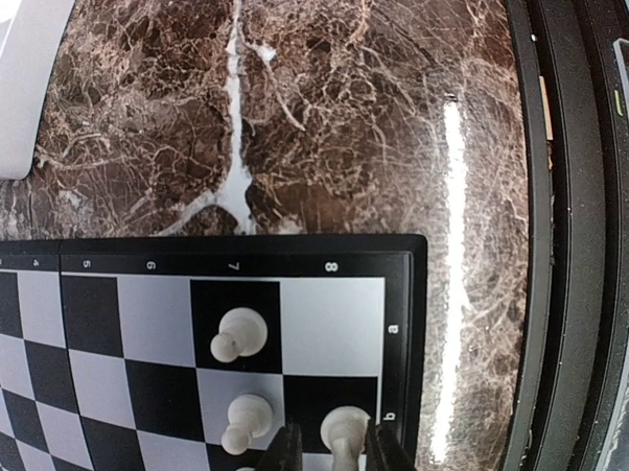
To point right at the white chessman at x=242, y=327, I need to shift 0.028 m to the left and 0.023 m up.
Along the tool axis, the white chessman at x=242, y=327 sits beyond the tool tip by 0.024 m.
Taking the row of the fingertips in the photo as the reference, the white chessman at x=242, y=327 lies above it.
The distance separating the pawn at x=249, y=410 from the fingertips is 0.031 m.
